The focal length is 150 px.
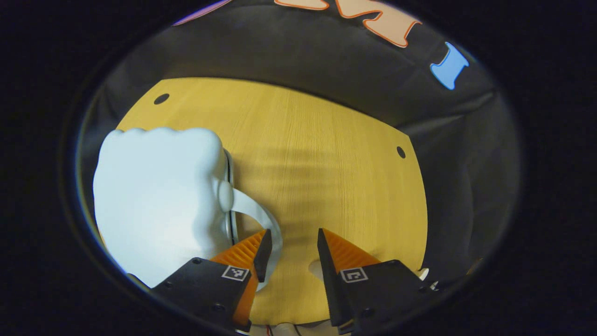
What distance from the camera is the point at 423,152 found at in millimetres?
615

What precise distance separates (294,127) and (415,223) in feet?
1.902

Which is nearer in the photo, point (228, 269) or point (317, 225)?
point (228, 269)

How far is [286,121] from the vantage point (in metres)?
0.384

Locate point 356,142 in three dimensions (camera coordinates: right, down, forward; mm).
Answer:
(184, -104, 440)

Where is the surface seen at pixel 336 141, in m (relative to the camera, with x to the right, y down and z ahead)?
(0.108, -0.095, 0.411)

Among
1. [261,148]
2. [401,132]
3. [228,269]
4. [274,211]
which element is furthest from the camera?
[401,132]

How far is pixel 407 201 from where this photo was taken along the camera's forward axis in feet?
1.419

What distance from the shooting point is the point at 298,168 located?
0.341 m

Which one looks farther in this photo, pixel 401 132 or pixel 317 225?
pixel 401 132

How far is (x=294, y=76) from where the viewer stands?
359 mm

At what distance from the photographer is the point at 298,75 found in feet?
1.165

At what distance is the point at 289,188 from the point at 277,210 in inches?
2.38

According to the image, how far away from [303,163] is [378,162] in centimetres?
27.1

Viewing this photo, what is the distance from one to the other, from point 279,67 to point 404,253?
76.8 cm

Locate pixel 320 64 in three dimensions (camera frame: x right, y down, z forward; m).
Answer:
(0.059, -0.328, 0.305)

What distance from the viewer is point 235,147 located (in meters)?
0.309

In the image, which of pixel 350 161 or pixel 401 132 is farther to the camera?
pixel 401 132

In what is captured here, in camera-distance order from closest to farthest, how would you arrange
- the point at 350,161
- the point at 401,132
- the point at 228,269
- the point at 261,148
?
the point at 228,269, the point at 261,148, the point at 350,161, the point at 401,132

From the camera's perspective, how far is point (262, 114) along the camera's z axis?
1.216ft

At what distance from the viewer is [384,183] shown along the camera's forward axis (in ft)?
1.370

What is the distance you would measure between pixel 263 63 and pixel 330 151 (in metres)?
0.349

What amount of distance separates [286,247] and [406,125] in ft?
2.224
